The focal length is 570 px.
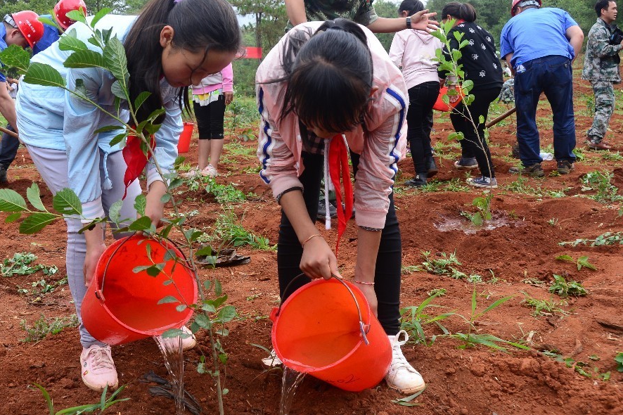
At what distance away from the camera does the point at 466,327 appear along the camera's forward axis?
2304mm

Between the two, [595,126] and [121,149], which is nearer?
[121,149]

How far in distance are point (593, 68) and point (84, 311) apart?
6.48 meters

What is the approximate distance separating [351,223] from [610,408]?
90.6 inches

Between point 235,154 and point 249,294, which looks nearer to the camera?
point 249,294

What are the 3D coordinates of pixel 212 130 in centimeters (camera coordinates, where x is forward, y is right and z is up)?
(515, -90, 70)

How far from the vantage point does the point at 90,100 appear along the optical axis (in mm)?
1445

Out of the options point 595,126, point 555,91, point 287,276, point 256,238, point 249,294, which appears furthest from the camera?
point 595,126

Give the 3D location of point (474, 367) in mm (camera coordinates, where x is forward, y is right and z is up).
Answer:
(1974, 544, -538)

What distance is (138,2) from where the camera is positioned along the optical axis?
119 feet

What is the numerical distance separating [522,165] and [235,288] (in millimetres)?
3398

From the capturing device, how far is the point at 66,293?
2.87 meters

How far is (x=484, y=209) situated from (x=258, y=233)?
148 cm

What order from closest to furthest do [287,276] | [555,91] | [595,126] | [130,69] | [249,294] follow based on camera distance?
[130,69] → [287,276] → [249,294] → [555,91] → [595,126]

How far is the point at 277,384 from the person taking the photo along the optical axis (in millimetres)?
2008

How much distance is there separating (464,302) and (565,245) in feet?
3.57

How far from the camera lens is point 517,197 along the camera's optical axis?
14.2ft

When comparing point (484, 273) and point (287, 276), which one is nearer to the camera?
point (287, 276)

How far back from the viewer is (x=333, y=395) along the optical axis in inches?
74.5

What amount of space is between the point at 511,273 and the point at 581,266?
326mm

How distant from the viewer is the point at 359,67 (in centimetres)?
138

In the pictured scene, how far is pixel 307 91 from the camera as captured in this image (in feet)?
4.43

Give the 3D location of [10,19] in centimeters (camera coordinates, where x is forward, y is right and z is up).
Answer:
(394, -215, 135)
